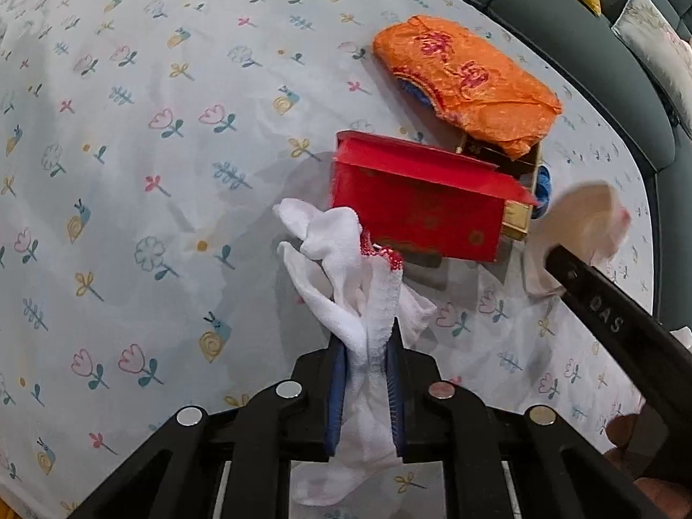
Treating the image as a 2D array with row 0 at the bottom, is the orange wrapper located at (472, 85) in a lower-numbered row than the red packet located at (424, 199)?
no

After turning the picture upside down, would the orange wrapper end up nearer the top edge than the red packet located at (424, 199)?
no

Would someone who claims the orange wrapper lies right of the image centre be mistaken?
no

